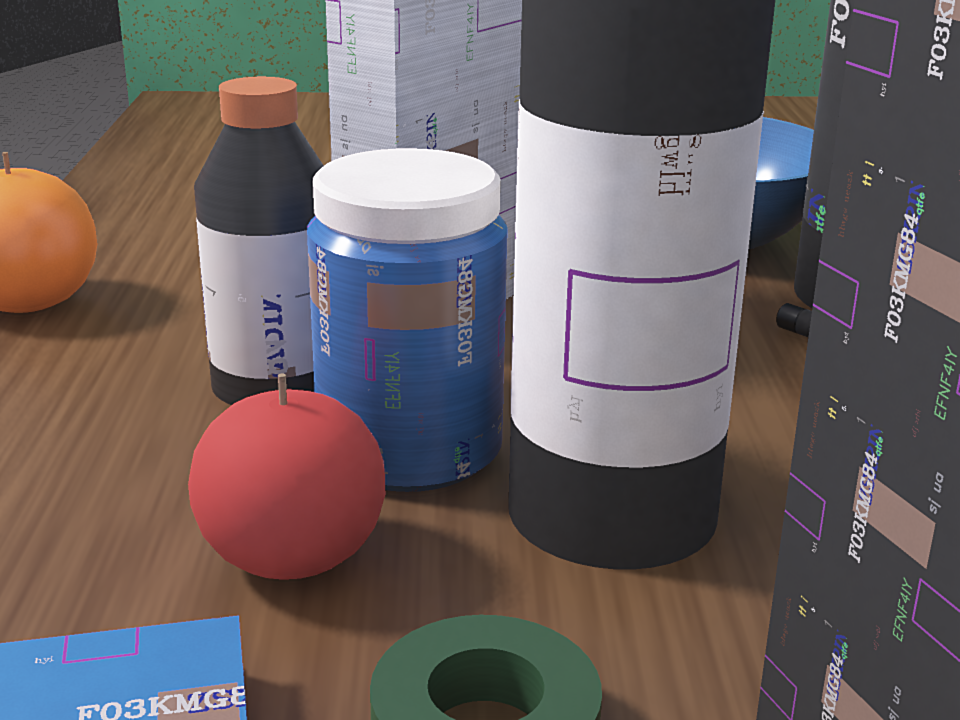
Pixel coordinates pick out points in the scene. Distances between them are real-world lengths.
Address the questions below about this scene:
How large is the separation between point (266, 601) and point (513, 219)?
0.896 ft

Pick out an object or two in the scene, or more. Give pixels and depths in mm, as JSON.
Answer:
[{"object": "bottle", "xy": [257, 241], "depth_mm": 500}]

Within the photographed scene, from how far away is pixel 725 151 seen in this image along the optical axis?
37.7 cm

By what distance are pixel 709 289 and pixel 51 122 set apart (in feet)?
11.32

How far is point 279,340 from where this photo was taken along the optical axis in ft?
1.70

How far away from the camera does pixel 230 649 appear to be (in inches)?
14.21

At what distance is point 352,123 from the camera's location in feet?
1.80

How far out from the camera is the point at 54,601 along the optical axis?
41.2 centimetres

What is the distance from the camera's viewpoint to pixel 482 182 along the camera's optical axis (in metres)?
0.45

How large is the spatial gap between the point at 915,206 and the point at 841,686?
127mm

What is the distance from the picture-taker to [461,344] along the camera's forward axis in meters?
0.45

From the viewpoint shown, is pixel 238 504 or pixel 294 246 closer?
pixel 238 504

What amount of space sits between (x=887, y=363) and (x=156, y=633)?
0.21m

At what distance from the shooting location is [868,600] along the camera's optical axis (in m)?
0.31

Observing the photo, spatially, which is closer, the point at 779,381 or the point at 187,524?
the point at 187,524

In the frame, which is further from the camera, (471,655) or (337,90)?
(337,90)

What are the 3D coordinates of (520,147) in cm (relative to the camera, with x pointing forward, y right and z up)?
(40.2, 1.3, 6.7)

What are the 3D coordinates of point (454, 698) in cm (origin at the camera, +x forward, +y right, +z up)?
(36.8, -0.7, -9.7)
